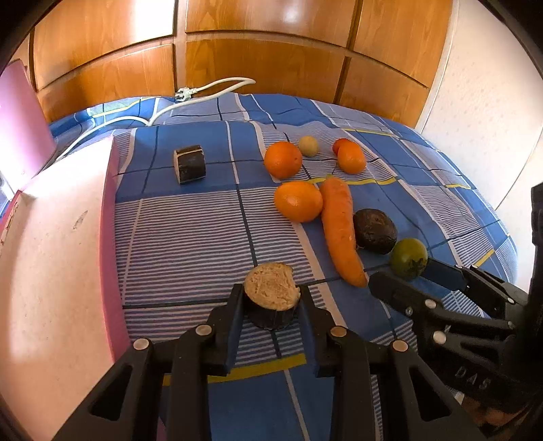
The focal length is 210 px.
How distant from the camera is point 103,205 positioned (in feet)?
0.38

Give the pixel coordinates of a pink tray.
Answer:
(51,271)

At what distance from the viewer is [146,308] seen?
0.11m

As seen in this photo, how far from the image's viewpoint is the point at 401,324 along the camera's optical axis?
0.12 m

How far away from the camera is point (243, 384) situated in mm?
90

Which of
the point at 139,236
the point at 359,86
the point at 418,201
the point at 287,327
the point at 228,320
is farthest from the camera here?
the point at 359,86

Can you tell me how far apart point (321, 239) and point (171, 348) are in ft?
0.43

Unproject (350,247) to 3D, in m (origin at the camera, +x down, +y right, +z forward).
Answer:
(0.008, 0.057, 0.139)

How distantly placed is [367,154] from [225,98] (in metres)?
0.28

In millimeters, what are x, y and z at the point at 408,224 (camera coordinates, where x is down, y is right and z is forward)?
(-13, 149, 187)

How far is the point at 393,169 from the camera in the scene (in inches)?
10.44

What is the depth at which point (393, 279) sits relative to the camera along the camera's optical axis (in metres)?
0.11

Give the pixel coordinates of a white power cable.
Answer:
[204, 92]

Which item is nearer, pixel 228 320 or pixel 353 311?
pixel 228 320

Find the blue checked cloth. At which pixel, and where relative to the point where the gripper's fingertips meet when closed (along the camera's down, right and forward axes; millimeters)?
[190,237], offset (-34, -58, 17)

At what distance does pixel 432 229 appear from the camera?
182 millimetres

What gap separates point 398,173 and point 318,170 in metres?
0.14

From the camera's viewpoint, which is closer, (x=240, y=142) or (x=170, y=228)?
(x=170, y=228)

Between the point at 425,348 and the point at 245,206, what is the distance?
16.3cm

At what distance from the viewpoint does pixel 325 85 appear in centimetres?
40.3
